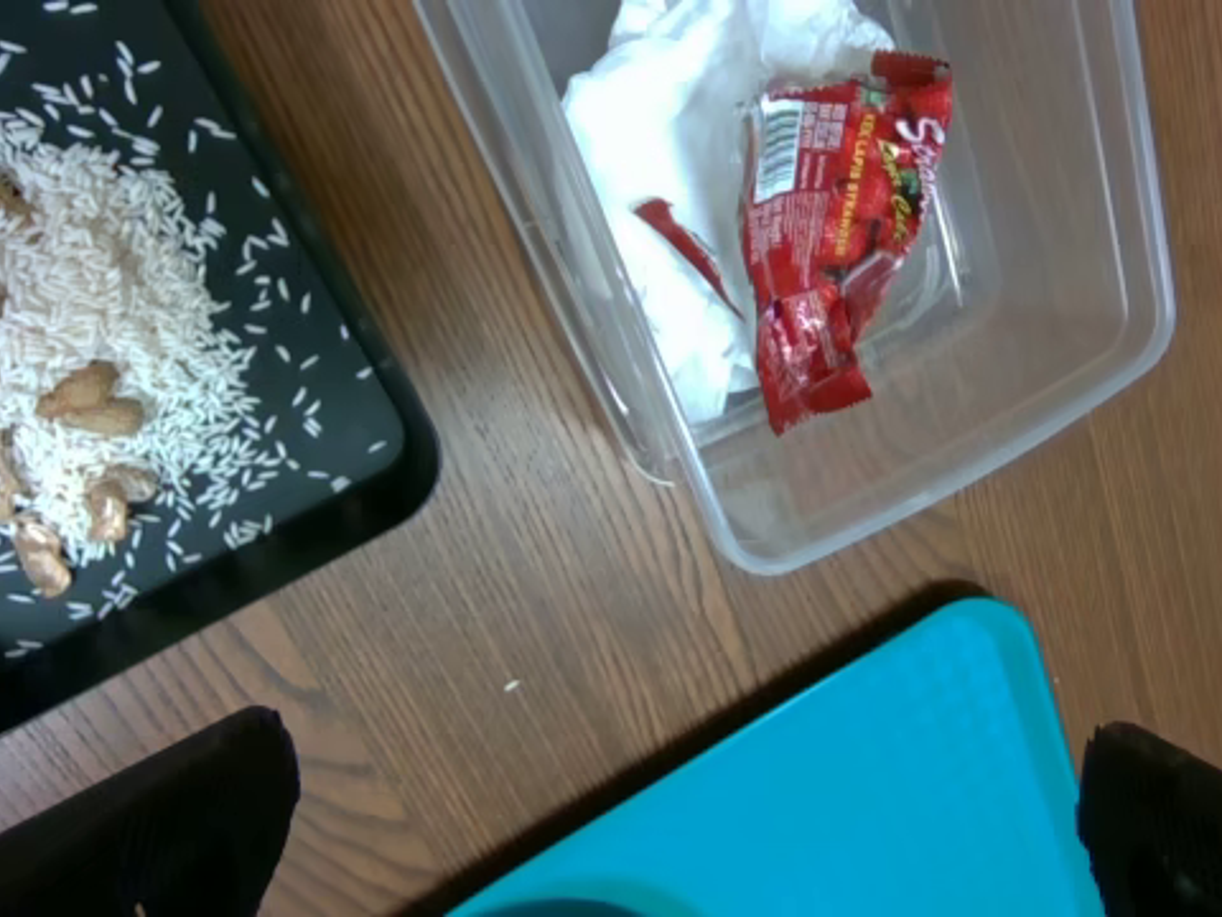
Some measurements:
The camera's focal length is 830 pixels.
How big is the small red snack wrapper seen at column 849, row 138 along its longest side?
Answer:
11.2 centimeters
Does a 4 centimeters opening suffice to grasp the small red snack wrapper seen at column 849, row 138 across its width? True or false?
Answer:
False
